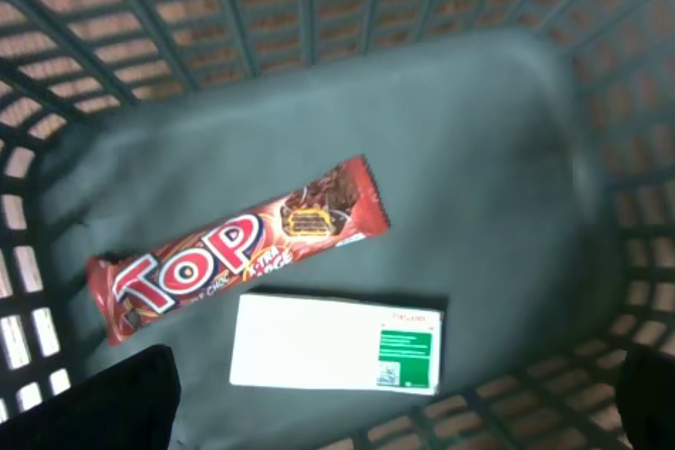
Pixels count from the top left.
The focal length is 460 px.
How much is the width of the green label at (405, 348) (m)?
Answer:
approx. 0.031 meters
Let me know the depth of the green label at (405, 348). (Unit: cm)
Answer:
approx. 28.4 centimeters
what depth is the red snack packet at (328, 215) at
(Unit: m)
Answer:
approx. 0.291 meters
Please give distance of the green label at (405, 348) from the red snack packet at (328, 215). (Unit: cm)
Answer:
approx. 9.5 centimeters
